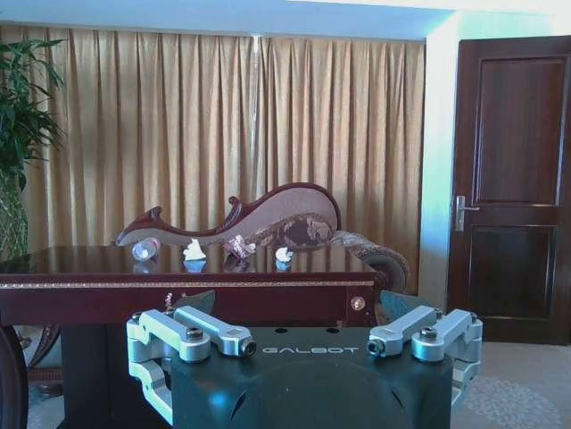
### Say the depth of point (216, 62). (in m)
3.04 metres

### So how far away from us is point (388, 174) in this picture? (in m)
3.27 metres

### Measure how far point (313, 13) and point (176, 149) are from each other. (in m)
1.56 metres

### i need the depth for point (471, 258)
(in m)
2.36 metres

